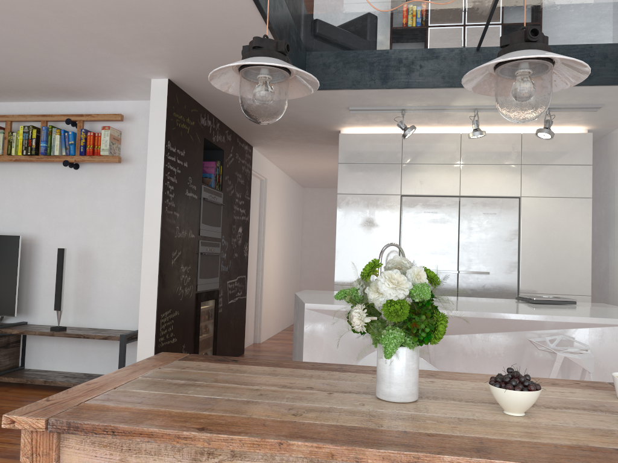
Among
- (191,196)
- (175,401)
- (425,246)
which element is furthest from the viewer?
(425,246)

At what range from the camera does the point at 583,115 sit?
15.4 ft

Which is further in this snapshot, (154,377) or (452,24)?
(452,24)

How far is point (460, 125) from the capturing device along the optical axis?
5.20 metres

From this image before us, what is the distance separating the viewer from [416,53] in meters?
4.12

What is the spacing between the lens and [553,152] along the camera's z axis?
16.7 ft

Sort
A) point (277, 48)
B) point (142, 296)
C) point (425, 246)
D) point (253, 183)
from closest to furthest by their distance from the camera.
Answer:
point (277, 48)
point (142, 296)
point (425, 246)
point (253, 183)

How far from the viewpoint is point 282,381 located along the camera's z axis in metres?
1.84

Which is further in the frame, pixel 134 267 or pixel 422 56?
pixel 134 267

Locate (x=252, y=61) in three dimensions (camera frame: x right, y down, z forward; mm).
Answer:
(-172, -518, 1632)

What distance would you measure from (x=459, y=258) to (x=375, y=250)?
815mm

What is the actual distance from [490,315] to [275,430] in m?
2.28

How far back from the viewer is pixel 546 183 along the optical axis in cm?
507

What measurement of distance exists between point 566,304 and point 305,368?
95.5 inches

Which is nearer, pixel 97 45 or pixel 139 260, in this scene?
pixel 97 45

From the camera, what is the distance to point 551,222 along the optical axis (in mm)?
5047

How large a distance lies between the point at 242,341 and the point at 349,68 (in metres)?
3.52

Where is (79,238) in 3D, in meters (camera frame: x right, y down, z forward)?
(-2.03, 0.06, 4.75)

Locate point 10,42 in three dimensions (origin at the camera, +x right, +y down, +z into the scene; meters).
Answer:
(-1.96, -1.24, 3.51)

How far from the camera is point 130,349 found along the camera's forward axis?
15.2 ft

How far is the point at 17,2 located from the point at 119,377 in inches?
90.2

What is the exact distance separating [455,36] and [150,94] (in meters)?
2.33

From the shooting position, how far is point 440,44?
4035 mm
